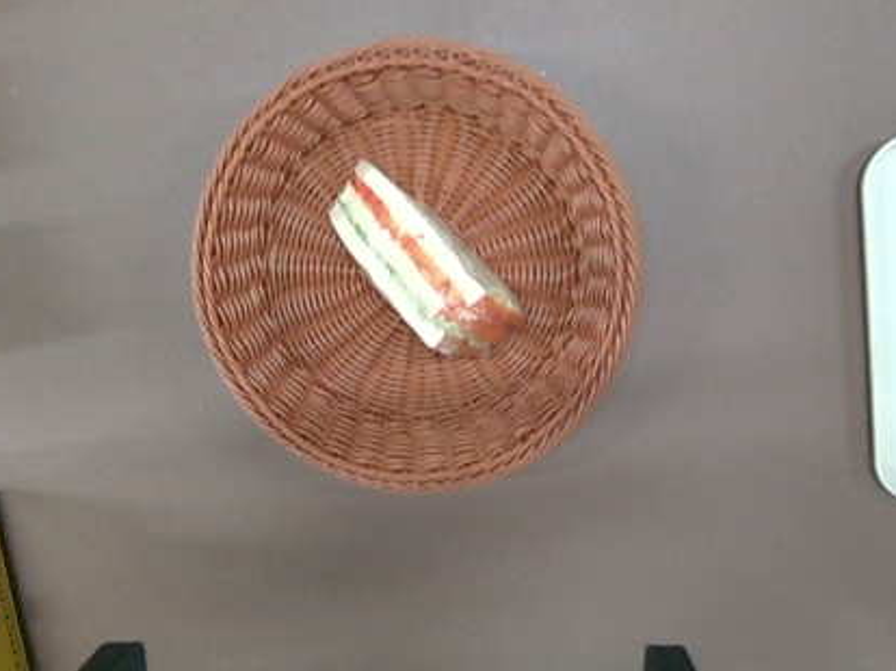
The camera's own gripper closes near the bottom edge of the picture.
From fingertips to the basket seen at (262, 377), what's the distance, in centimeters? Round it. The fingertips are 44cm from the basket seen at (262, 377).
